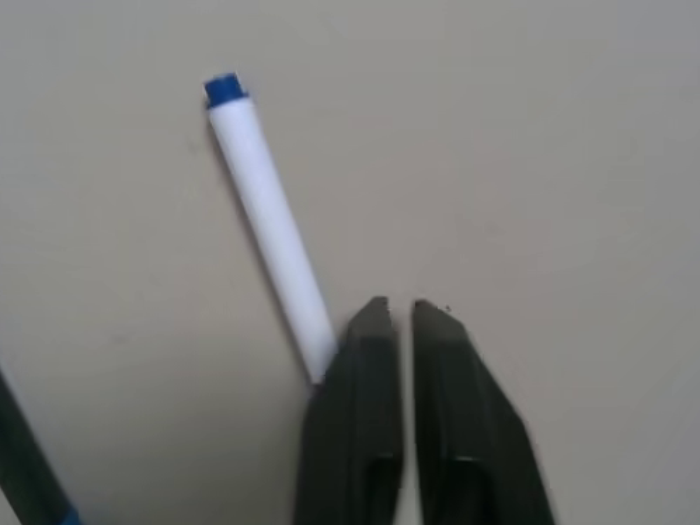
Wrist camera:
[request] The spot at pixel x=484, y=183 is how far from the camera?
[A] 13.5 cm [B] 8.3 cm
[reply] [A] 13.5 cm
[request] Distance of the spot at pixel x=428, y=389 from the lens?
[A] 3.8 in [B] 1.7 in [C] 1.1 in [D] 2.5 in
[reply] [A] 3.8 in
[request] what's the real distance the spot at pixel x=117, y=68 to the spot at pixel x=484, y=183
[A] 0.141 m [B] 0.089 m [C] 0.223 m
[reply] [B] 0.089 m
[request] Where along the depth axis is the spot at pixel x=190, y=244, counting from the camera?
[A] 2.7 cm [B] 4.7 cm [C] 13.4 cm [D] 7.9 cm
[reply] [C] 13.4 cm
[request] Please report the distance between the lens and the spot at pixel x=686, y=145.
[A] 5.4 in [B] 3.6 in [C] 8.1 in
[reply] [A] 5.4 in
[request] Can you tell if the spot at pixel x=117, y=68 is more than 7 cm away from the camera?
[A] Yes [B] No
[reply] [A] Yes
